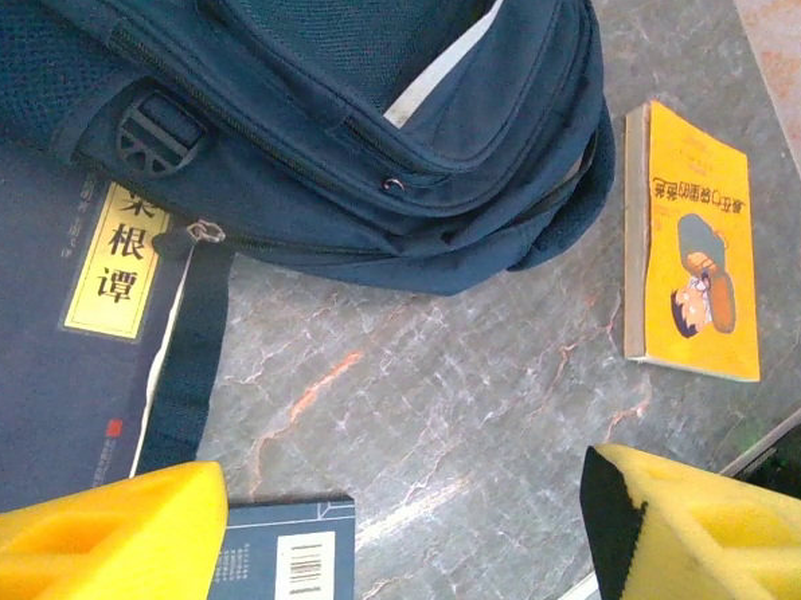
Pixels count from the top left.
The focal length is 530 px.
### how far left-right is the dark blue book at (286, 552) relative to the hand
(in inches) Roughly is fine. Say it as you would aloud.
left two inches

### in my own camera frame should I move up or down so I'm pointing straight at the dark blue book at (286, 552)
down

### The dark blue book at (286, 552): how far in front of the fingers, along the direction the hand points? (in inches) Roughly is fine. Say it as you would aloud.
four inches

